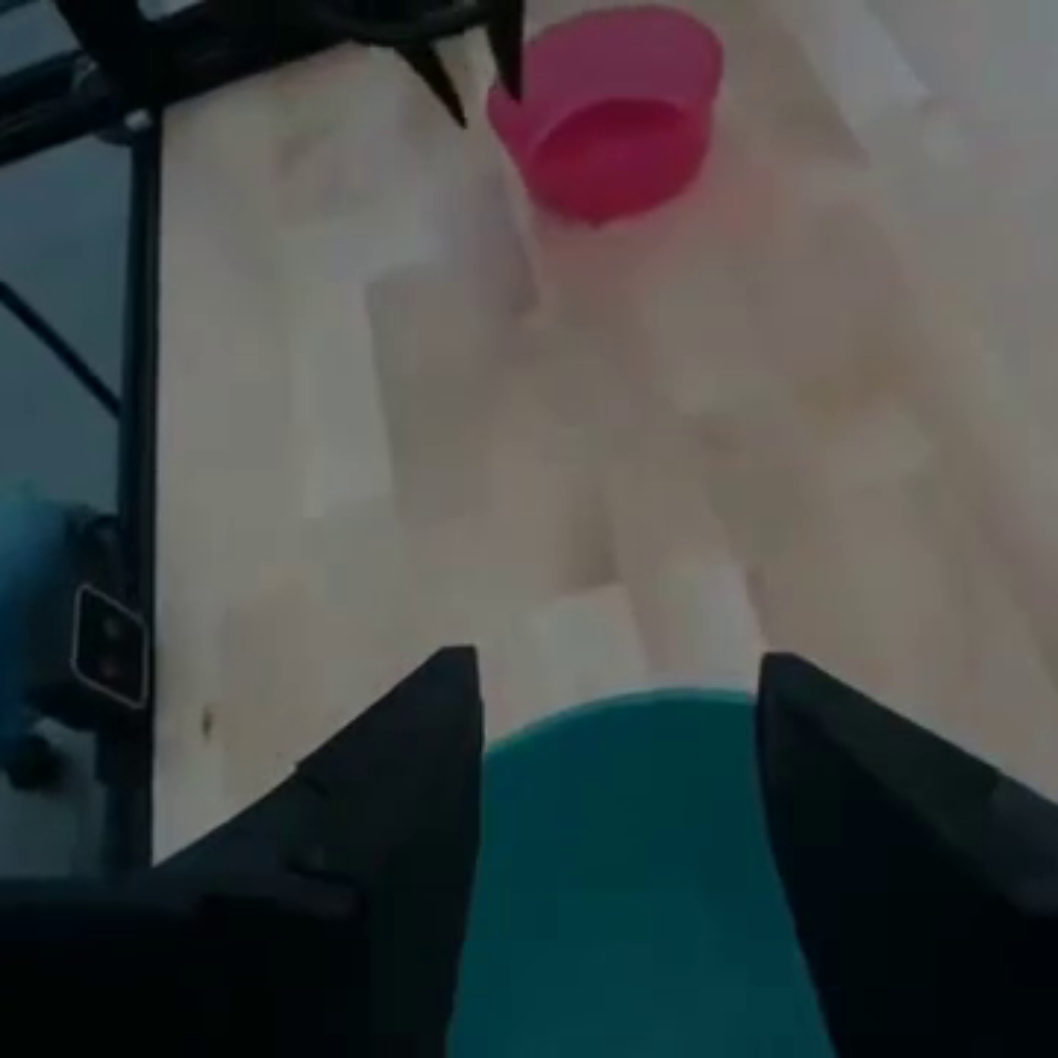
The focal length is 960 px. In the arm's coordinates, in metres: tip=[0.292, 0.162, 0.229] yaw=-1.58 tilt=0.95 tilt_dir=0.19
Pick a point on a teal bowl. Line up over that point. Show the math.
Teal bowl: at (618, 862)
Spot straight below the gripper: (749, 980)
Error right in the image ≈ -0.022 m
Error up in the image ≈ 0.012 m
Image right, in the arm's axes = (cos(yaw), sin(yaw)) = (cos(-1.58), sin(-1.58)) = (-0.009, -1.000)
Image up, in the arm's axes = (-sin(yaw), cos(yaw)) = (1.000, -0.009)
Move = error right * image right + error up * image up = -0.022 * (-0.009, -1.000) + 0.012 * (1.000, -0.009) = (0.012, 0.022) m
Goal = tip + move = (0.292, 0.162) + (0.012, 0.022) = (0.304, 0.184) m
Length of the move = sqrt(0.012^2 + 0.022^2) = 0.025 m
Lined up already (within 0.02 m)? 0.025 >= 0.02, so no
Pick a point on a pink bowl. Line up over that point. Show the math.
Pink bowl: at (606, 130)
Spot straight below the gripper: (749, 980)
Error right in the image ≈ -0.023 m
Error up in the image ≈ 0.395 m
Image right, in the arm's axes = (cos(yaw), sin(yaw)) = (cos(-1.58), sin(-1.58)) = (-0.009, -1.000)
Image up, in the arm's axes = (-sin(yaw), cos(yaw)) = (1.000, -0.009)
Move = error right * image right + error up * image up = -0.023 * (-0.009, -1.000) + 0.395 * (1.000, -0.009) = (0.395, 0.019) m
Goal = tip + move = (0.292, 0.162) + (0.395, 0.019) = (0.687, 0.181) m
Length of the move = sqrt(0.395^2 + 0.019^2) = 0.395 m
Lined up already (within 0.02 m)? 0.395 >= 0.02, so no
